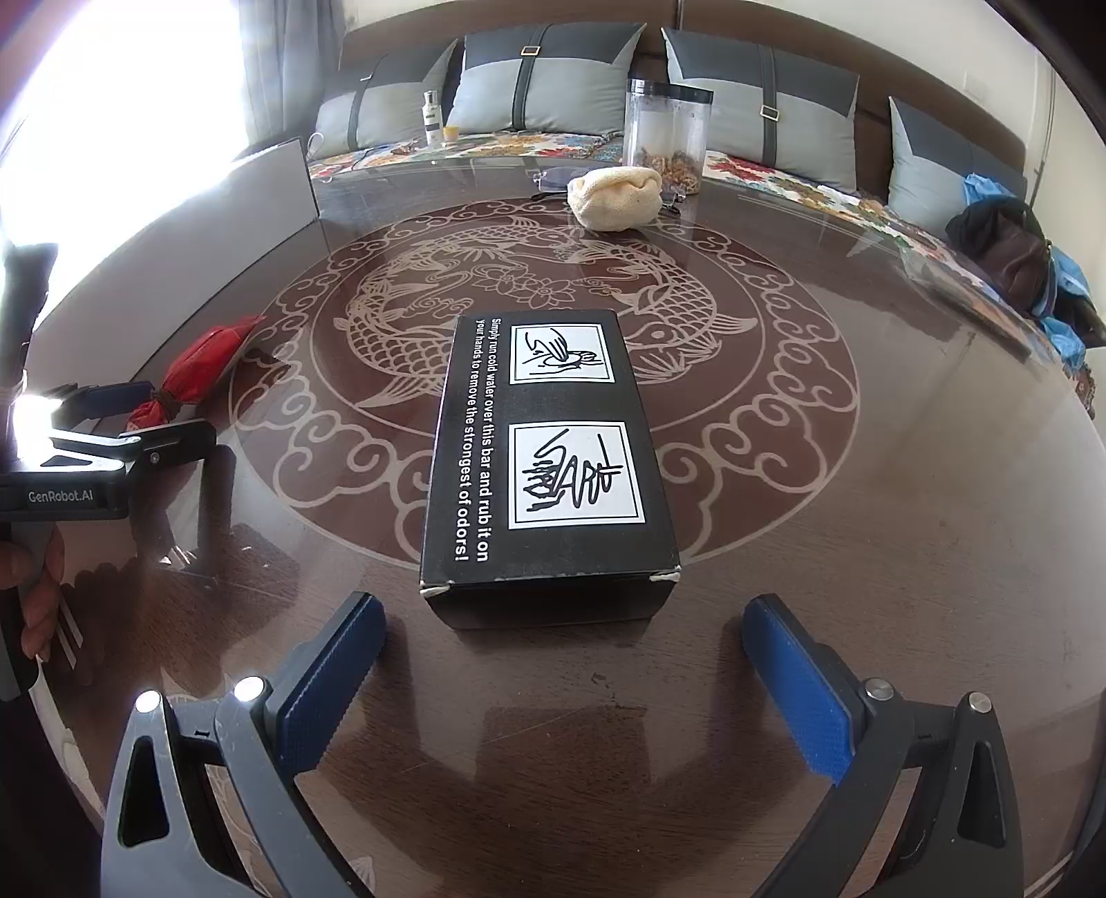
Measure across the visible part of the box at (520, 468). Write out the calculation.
Actual size ~ 5.6 cm
Edge pixels: (432, 473), (656, 462)
Apparent size = sqrt((656 - 432)**2 + (473 - 462)**2) = 224 px
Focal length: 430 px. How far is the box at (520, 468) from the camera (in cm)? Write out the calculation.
Depth = focal length * actual size / apparent size = 430 * 5.6 / 224 = 10.8 cm
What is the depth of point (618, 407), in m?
0.116
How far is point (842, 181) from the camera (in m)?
0.762
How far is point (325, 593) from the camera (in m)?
0.118
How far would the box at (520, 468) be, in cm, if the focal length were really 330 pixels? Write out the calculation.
Depth = focal length * actual size / apparent size = 330 * 5.6 / 224 = 8.2 cm
